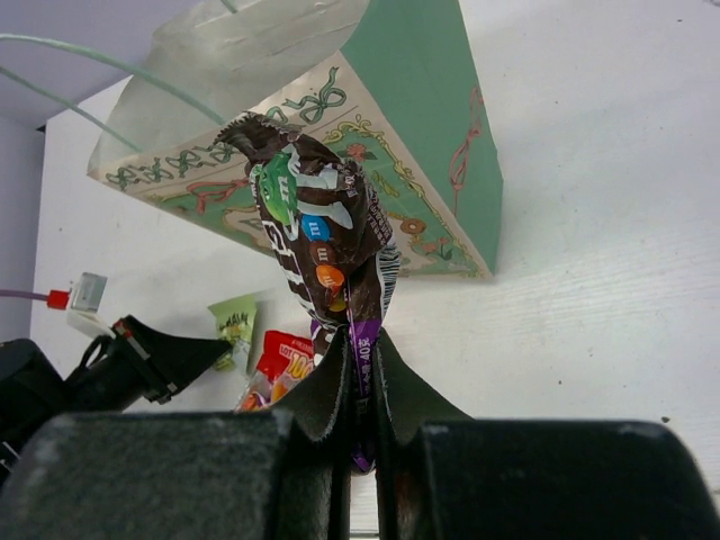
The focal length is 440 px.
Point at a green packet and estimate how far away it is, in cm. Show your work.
Pixel: (233, 314)
Opposite edges: (231, 300), (237, 365)
Apparent size = sqrt((237 - 231)^2 + (365 - 300)^2) = 65 px
Actual size: about 8.5 cm
Depth = focal length * actual size / apparent size = 440 * 8.5 / 65 = 57.5 cm
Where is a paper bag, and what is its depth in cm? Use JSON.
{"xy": [376, 75], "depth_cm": 21.9}
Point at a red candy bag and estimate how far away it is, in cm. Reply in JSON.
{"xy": [286, 360], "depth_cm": 46.0}
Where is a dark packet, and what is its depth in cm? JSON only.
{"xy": [326, 224], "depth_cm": 10.9}
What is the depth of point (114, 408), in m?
0.441
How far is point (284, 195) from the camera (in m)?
0.115
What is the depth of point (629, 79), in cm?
41.3
